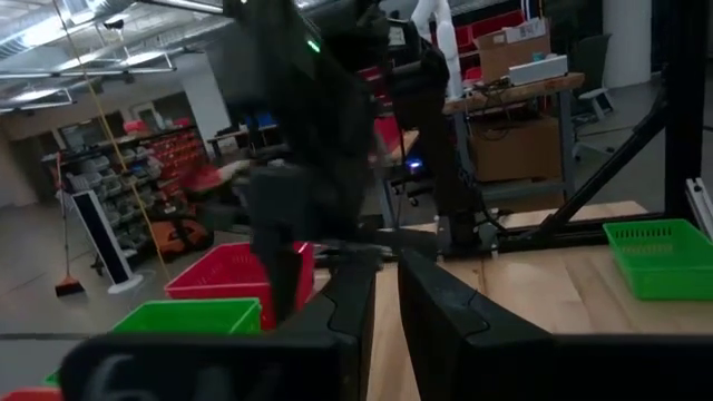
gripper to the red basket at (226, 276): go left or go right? Left
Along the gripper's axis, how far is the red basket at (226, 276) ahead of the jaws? ~13.2 inches
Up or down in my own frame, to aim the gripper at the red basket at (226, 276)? Down
